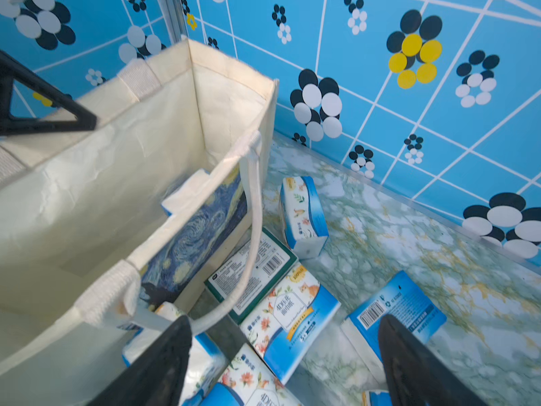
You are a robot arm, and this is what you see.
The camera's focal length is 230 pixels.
How big is the sideways gap from the hand to the blue-and-white tissue pack at column 301, row 210, and which way in millimetres? Say it as you would aloud. -> right by thirty-nine millimetres
